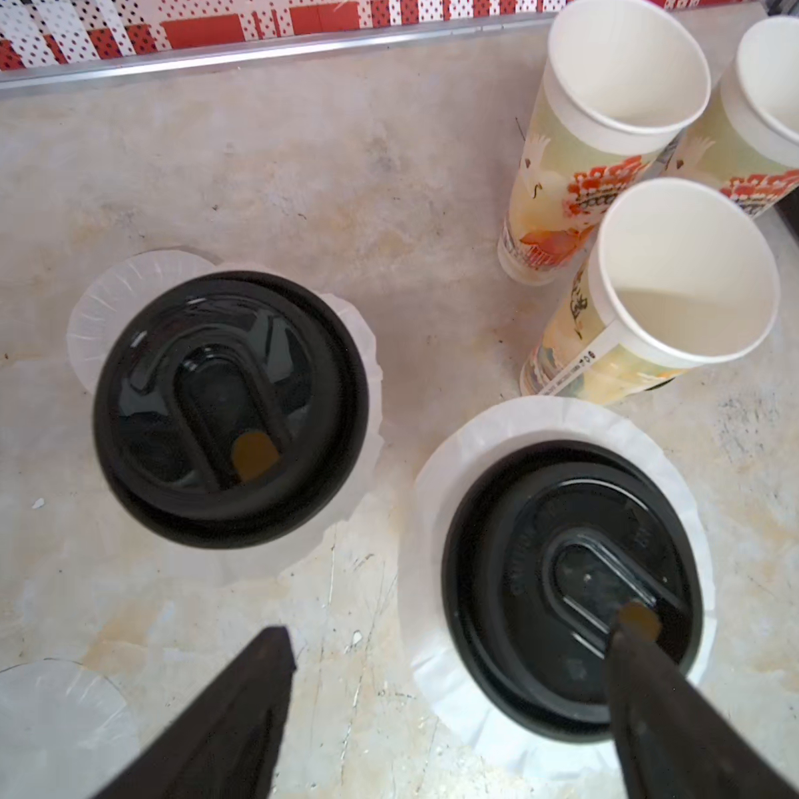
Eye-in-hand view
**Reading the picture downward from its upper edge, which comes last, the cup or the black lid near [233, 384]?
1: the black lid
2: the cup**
1

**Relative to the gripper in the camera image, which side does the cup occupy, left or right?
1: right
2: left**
1

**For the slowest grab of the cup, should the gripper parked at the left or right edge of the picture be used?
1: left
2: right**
1

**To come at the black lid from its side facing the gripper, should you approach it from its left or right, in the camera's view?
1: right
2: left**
1

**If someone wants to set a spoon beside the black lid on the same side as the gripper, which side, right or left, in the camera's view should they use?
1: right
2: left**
1

